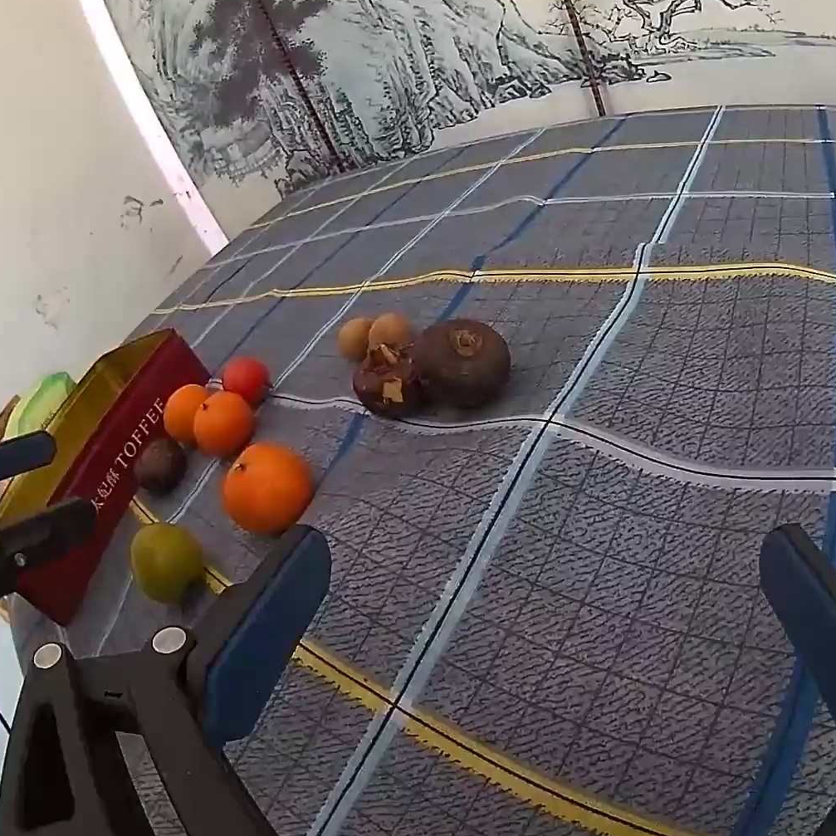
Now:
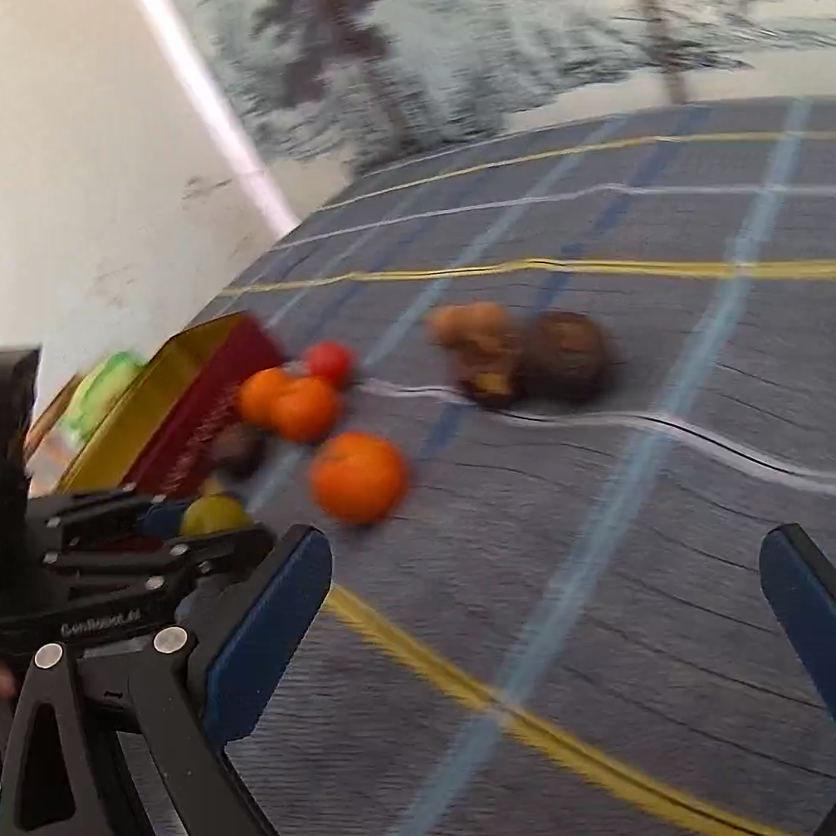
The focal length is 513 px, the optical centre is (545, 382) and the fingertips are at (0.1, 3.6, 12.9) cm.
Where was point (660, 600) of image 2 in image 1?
[551, 599]
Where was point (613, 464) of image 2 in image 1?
[504, 466]
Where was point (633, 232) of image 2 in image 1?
[541, 241]
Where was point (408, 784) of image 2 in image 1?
[315, 786]
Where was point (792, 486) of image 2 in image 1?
[684, 482]
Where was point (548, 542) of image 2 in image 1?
[439, 544]
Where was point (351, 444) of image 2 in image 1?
[260, 455]
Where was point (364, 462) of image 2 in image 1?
[271, 472]
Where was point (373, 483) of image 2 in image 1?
[279, 492]
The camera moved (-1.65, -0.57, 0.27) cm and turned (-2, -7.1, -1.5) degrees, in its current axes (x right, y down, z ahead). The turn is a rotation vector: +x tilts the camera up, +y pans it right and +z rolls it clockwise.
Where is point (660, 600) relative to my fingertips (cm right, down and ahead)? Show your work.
Same point in image 1: (551, 599)
Lens distortion: too large to triangulate
Depth ~ 13.7 cm
Right of the camera ~ 3.4 cm
Down from the camera ~ 6.4 cm
Offset = (right, down, depth) - fingertips = (3.4, 6.4, 13.7) - (0.1, 3.6, 12.9) = (3.3, 2.8, 0.8) cm
Between the fingers? no
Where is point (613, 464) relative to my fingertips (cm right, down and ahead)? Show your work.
Same point in image 1: (504, 466)
Lens distortion: small
Corrected for the turn = (504, 466) rotated by (2, 7.1, 1.5) degrees = (566, 447)
Disparity in x = 566 - 613 = -47 px
Pixels from centre = 566 - 545 = 21 px
Depth = (focal length * move right - pixels from centre * move ahead) / disparity = (513 * (-1.65) - 21 * 0.27) / (-47) = (-846.45 - 5.67) / (-47) = -852.12 / (-47) = 18.1 cm
Right of the camera = (x - centre x) * depth / focal length = (613 - 545) * 18.1 / 513 = 2.4 cm
Down from the camera = (y - centre y) * depth / focal length = (464 - 382) * 18.1 / 513 = 2.9 cm
Offset = (right, down, depth) - fingertips = (2.4, 2.9, 18.1) - (0.1, 3.6, 12.9) = (2.3, -0.7, 5.2) cm
Between the fingers? no
